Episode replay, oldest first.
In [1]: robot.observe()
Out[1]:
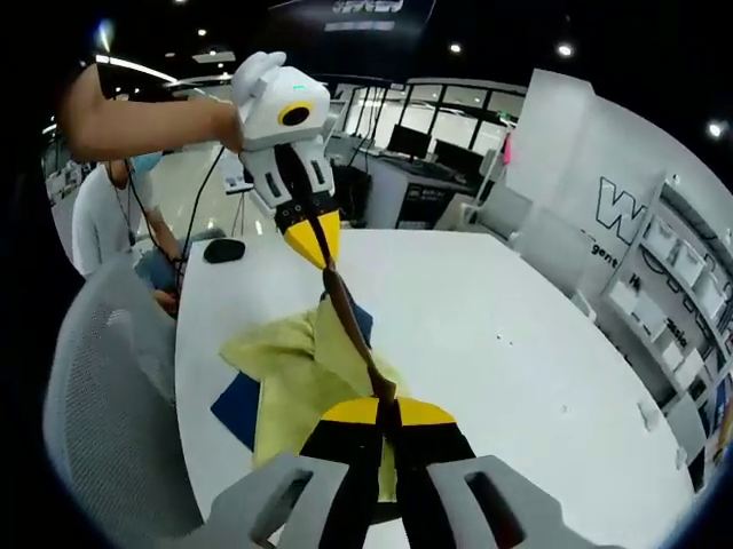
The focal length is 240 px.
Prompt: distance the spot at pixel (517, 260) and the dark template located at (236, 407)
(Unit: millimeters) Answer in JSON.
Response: {"result_mm": 1064}

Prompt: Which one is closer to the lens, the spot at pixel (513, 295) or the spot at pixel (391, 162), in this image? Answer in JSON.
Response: {"result": "spot at pixel (513, 295)"}

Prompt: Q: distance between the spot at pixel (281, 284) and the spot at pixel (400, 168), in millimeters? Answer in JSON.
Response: {"result_mm": 2044}

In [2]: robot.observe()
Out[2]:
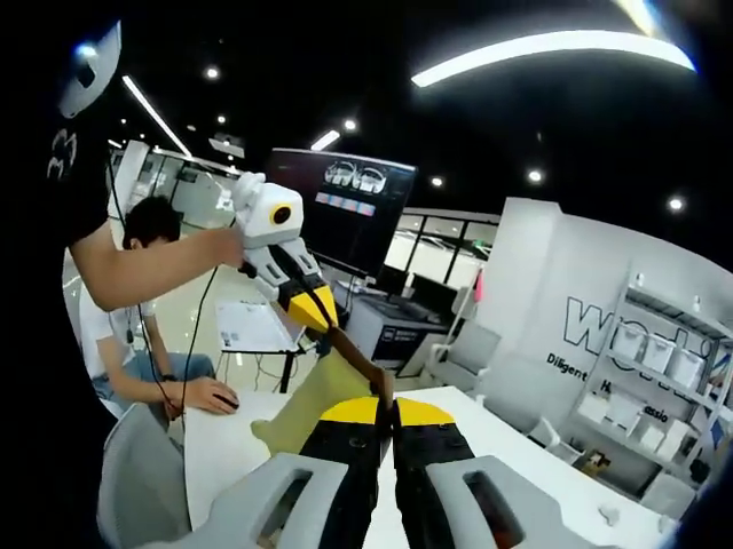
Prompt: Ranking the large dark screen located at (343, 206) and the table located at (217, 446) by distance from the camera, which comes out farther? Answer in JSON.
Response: {"result": "large dark screen"}

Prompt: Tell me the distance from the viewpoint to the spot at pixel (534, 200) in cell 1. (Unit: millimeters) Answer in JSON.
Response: {"result_mm": 2003}

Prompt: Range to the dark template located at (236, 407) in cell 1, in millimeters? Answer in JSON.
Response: {"result_mm": 234}

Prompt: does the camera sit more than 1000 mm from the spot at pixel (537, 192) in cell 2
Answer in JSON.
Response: {"result": true}

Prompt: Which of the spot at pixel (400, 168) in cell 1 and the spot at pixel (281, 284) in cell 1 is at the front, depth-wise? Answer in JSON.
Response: {"result": "spot at pixel (281, 284) in cell 1"}

